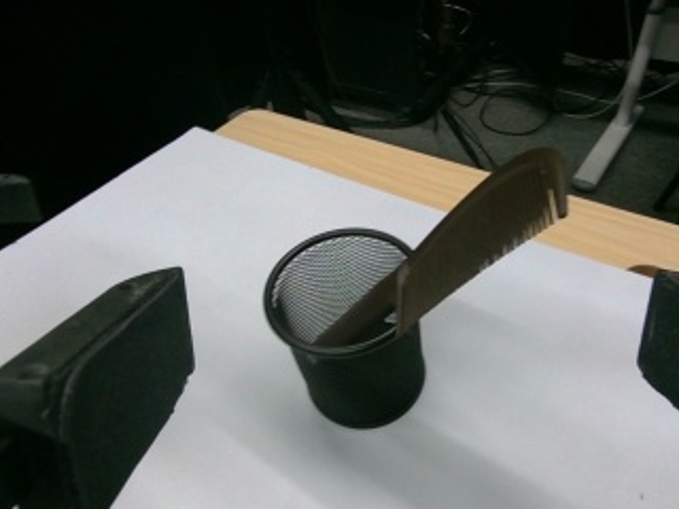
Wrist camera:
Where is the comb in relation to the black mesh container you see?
The comb is in the black mesh container, with its toothed end sticking out.

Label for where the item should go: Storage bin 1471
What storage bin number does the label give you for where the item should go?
The label gives storage bin number 1471.

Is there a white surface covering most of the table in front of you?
Yes, there is.

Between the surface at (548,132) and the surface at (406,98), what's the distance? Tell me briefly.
Estimated: 20.2 inches.

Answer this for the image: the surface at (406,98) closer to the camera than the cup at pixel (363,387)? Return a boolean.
False

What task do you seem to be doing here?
I seem to be putting a comb into a mesh cup or taking it out.

